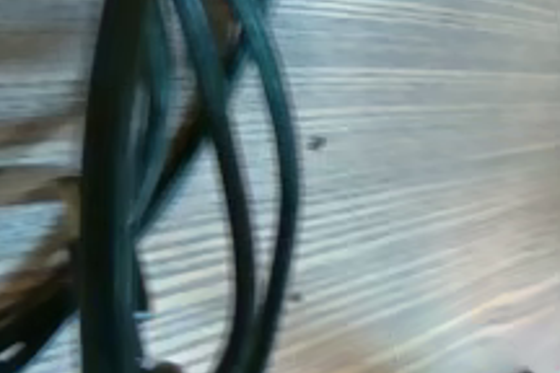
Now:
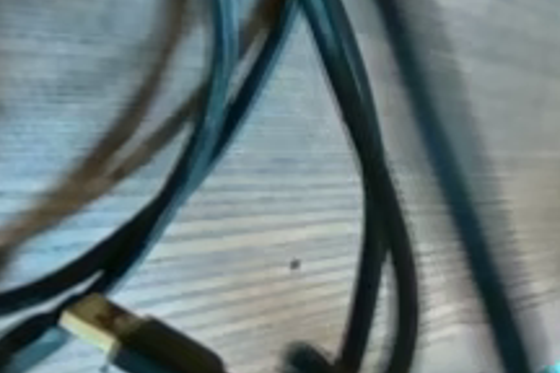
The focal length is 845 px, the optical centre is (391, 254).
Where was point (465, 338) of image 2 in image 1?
[500, 337]
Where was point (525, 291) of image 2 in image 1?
[550, 284]
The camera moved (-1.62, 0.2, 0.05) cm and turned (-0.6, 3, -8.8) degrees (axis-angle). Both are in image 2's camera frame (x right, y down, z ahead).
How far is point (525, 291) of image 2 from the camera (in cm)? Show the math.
Same point in image 1: (550, 284)
Lens distortion: small
Without the rotation = (550, 284) rotated by (0.6, -3, 8.8) degrees = (499, 295)
Disparity in x = 499 - 525 = -26 px
Pixels from centre = 499 - 391 = 108 px
Depth = (focal length * move right - pixels from centre * move ahead) / disparity = (845 * (-1.62) - 108 * 0.05) / (-26) = (-1368.9 - 5.4) / (-26) = -1374.3 / (-26) = 52.9 cm
